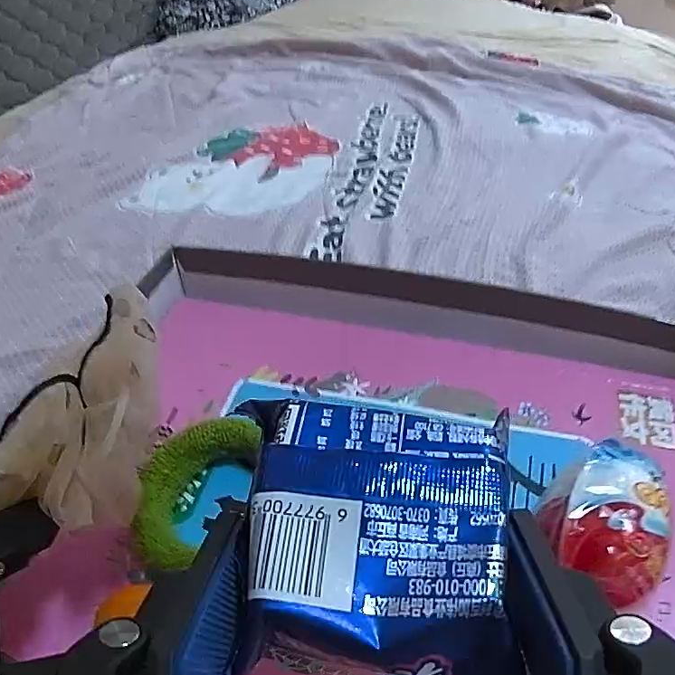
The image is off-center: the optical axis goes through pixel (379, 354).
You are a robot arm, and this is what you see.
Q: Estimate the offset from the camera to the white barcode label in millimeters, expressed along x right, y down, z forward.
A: -13, 31, 97
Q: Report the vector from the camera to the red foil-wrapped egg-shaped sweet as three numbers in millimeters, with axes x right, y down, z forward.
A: 70, 43, 153
